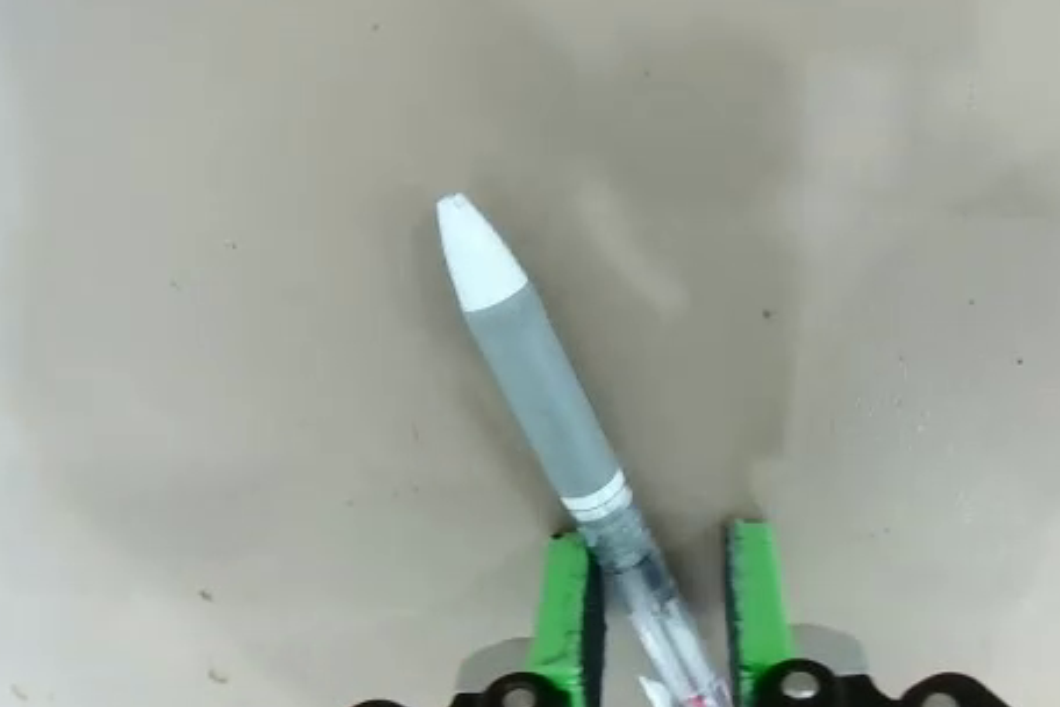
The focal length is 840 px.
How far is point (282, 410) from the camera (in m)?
0.137
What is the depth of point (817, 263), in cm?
12.7
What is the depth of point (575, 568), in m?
0.137
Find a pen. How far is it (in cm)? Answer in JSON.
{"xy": [503, 310], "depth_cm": 12.2}
